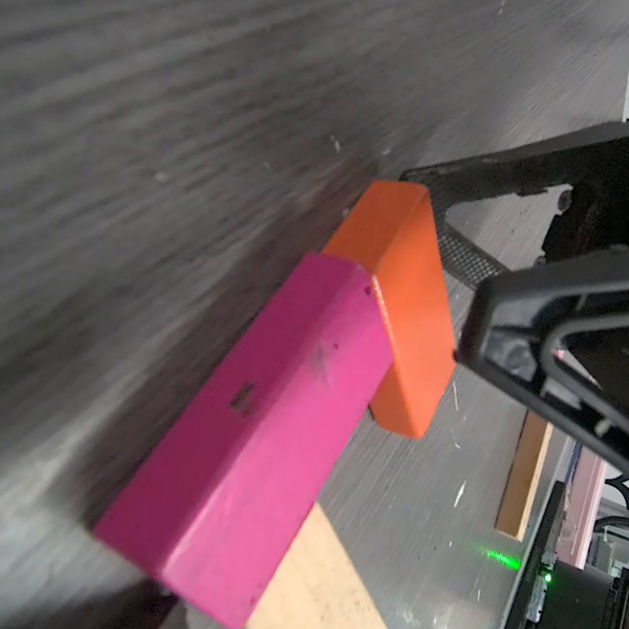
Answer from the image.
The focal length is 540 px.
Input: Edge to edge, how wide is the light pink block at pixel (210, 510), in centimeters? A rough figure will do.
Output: Around 3 centimeters across.
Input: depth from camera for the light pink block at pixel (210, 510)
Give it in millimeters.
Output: Looks like 77 millimeters.
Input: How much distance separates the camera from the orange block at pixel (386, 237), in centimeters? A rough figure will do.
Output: I'd say 11 centimeters.
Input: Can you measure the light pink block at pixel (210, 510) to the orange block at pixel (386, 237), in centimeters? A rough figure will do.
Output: I get 6 centimeters.
